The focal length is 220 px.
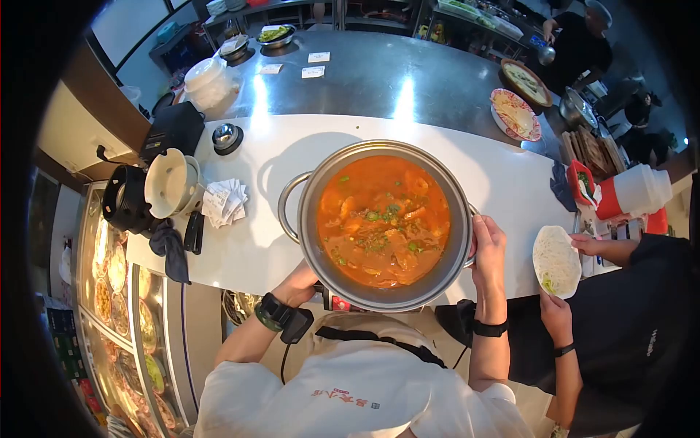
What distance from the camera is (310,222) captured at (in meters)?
0.32

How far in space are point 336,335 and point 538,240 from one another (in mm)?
539

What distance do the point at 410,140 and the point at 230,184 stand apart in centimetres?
48.1

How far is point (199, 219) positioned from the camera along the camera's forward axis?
433 mm

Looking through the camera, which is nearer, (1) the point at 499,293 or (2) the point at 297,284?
(1) the point at 499,293

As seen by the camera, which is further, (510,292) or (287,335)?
(510,292)

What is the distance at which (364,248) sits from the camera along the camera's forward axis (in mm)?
333

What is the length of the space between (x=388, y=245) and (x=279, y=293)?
0.19m

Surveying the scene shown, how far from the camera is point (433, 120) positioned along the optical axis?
60.5 centimetres

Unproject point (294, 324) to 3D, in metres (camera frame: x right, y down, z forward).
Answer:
(-0.116, 0.161, 0.319)

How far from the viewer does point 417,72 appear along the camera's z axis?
0.65 m

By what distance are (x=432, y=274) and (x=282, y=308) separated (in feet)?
0.82

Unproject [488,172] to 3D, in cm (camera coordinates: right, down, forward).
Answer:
(48.1, -20.1, 78.0)

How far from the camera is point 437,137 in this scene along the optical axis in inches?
23.04

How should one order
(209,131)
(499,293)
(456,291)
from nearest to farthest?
(499,293), (456,291), (209,131)

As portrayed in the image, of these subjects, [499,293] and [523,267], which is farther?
[523,267]

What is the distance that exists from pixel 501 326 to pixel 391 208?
0.27 m

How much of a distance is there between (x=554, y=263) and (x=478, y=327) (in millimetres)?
294

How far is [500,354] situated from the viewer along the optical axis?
288 mm

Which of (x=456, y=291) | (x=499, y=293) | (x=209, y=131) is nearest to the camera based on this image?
(x=499, y=293)

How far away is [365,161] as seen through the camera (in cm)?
35.6

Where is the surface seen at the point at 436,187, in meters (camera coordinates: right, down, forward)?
(0.117, -0.061, 0.364)

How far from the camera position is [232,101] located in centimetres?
57.8
